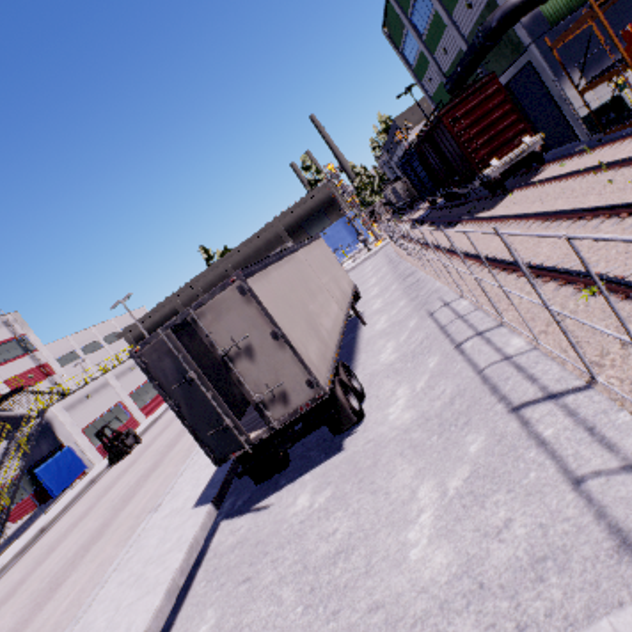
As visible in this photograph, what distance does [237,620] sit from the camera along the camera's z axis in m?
7.77

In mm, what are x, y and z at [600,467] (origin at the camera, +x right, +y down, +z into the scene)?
(2648, 1417, 5245)

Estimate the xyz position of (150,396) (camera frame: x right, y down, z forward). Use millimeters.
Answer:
(-14559, 7163, 49897)

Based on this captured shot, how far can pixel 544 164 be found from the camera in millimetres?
25587

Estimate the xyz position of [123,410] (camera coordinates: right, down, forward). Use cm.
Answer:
(-1523, 758, 4499)

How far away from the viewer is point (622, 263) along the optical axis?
9071 mm

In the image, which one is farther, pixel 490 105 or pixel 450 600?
pixel 490 105

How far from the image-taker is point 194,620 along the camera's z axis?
861 cm

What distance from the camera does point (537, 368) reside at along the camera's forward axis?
315 inches

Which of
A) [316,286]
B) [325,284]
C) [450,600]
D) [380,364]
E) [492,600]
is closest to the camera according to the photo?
[492,600]

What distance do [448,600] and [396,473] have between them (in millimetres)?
3348

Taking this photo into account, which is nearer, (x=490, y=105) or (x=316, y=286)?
(x=316, y=286)

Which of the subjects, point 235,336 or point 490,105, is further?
point 490,105

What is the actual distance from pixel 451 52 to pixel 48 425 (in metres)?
35.7

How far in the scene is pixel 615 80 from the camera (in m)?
25.4

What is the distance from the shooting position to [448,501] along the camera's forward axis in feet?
22.2

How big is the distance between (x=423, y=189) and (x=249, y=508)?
39288 millimetres

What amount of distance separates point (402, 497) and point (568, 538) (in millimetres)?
3206

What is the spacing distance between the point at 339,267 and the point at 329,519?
16.5m

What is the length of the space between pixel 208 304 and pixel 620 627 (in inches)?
328

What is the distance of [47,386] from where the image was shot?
170 ft

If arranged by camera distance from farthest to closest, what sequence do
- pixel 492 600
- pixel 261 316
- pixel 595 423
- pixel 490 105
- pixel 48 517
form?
pixel 48 517 → pixel 490 105 → pixel 261 316 → pixel 595 423 → pixel 492 600

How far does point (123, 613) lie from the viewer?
30.8ft
